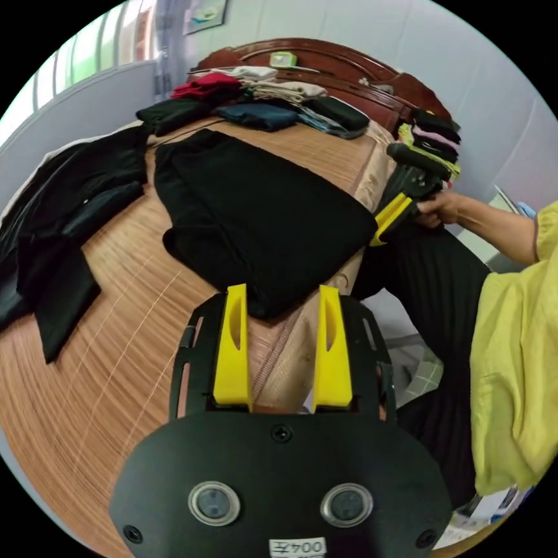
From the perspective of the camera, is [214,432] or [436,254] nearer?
[214,432]

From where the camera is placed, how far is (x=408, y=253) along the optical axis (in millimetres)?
441

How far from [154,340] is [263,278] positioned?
21.2 cm

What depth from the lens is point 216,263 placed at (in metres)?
0.31

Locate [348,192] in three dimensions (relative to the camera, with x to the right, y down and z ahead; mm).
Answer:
(223, -280, 534)

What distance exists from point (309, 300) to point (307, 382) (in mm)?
146

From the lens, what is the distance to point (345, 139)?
87.9 centimetres

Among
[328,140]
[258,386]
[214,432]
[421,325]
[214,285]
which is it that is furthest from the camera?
[328,140]

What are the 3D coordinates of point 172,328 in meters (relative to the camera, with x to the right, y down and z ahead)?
(-0.178, 0.079, 0.269)

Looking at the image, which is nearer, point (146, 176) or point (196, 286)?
point (196, 286)

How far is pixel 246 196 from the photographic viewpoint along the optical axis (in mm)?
395

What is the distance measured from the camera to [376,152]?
855 millimetres

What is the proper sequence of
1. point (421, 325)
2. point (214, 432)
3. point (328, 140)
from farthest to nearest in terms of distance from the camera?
point (328, 140) → point (421, 325) → point (214, 432)

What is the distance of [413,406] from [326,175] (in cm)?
71.1

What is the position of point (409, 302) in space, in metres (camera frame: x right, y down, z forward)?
(0.388, 0.065, 0.462)

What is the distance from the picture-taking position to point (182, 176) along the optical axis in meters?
0.43

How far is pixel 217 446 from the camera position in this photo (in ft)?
0.13

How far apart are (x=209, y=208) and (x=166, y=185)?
8.14 inches

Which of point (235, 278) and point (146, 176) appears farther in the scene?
point (146, 176)

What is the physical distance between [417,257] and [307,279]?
0.35m

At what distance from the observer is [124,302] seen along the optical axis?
0.28 m

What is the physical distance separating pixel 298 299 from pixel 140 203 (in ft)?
1.70

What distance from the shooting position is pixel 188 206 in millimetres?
380
